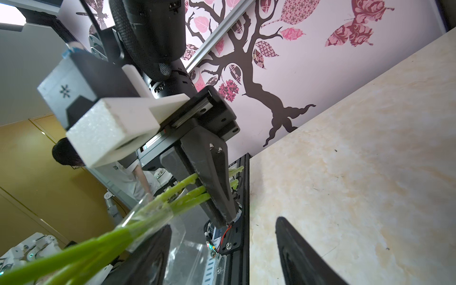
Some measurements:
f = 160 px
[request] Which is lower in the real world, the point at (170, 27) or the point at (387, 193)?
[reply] the point at (387, 193)
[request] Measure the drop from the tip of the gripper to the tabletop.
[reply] 235 mm
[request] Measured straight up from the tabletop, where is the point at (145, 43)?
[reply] 371 mm
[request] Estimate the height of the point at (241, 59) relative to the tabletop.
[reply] 323 mm
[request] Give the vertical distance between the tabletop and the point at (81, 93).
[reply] 333 mm
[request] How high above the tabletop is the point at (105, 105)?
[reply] 321 mm
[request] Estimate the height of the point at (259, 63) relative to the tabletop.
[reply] 270 mm
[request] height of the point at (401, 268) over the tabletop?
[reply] 0 mm
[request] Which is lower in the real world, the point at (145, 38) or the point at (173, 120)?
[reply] the point at (173, 120)
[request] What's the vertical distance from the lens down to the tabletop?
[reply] 293 mm
